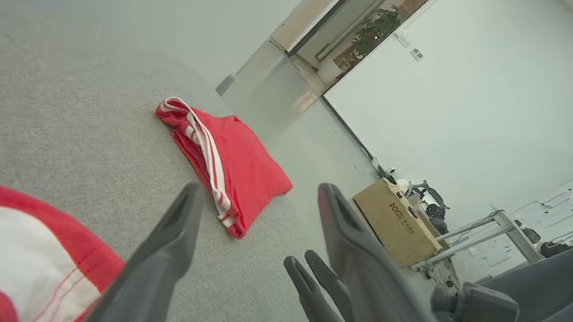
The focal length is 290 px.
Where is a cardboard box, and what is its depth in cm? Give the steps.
Position in the image: (399, 228)
Opposite edges: (369, 186), (422, 260)
Size in the image = sqrt((422 - 369)^2 + (260 - 186)^2) = 91 px
True size: about 56.1 cm
Depth = focal length * true size / size in the image = 290 * 56.1 / 91 = 178.8 cm
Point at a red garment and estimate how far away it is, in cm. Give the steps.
Position in the image: (242, 176)
Opposite edges: (175, 97), (262, 210)
Size in the image = sqrt((262 - 175)^2 + (210 - 97)^2) = 143 px
True size: about 17.2 cm
Depth = focal length * true size / size in the image = 290 * 17.2 / 143 = 34.9 cm
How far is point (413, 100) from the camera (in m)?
3.659
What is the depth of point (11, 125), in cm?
20.0
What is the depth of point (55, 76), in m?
0.262
